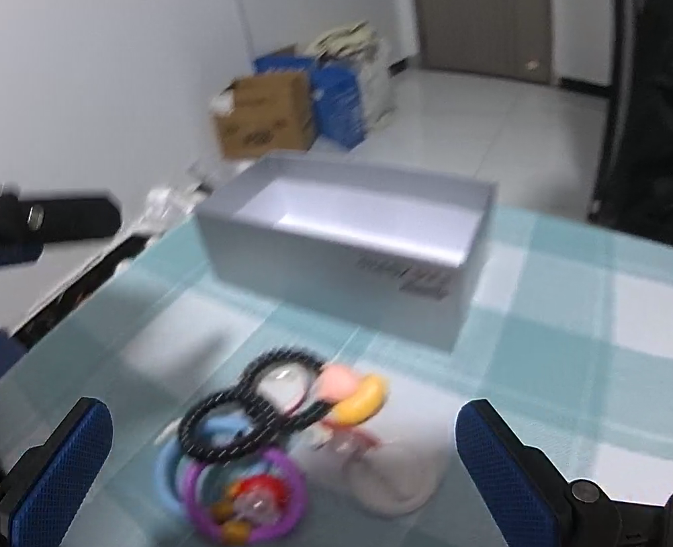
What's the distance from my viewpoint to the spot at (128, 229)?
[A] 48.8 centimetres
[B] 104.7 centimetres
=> [B] 104.7 centimetres
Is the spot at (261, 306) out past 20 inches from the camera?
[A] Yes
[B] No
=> [B] No
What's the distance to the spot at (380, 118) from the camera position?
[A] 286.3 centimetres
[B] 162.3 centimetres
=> [B] 162.3 centimetres
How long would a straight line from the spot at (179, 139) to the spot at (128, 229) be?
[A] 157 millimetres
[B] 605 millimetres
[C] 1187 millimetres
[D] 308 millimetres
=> [D] 308 millimetres
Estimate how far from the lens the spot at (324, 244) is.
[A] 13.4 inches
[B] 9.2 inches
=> [B] 9.2 inches
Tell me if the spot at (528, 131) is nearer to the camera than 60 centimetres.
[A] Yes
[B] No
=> [B] No
